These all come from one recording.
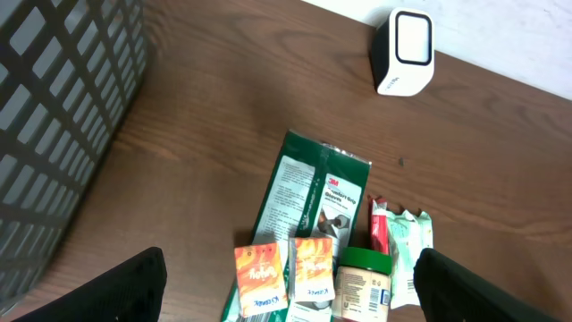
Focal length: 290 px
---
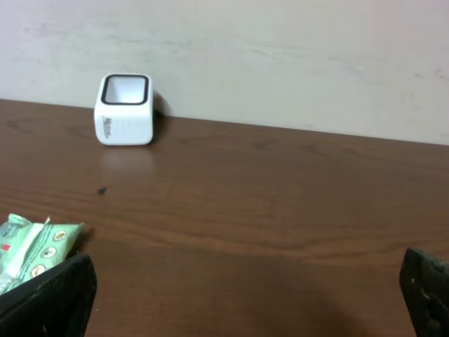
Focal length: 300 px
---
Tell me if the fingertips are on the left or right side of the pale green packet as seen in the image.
Right.
